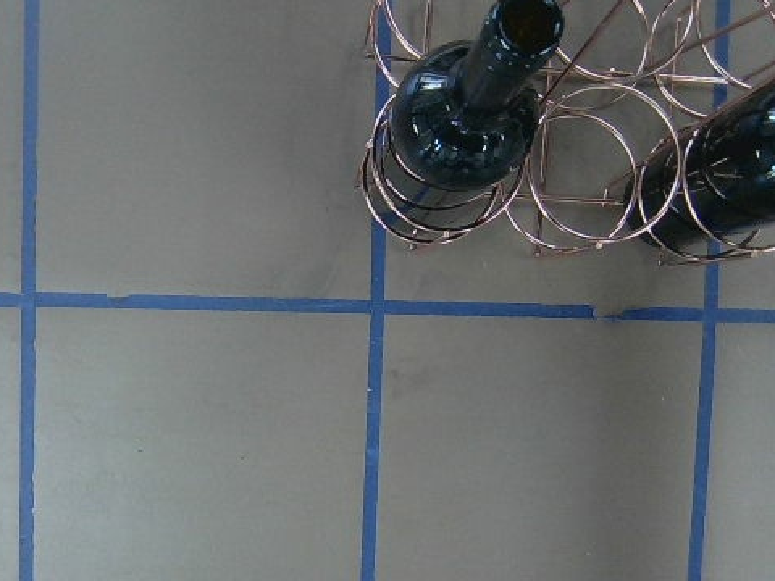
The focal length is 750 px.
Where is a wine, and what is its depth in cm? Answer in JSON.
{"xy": [465, 107], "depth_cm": 33.4}
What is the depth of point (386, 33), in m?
0.52
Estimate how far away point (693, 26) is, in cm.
52.0
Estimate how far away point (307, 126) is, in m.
0.52
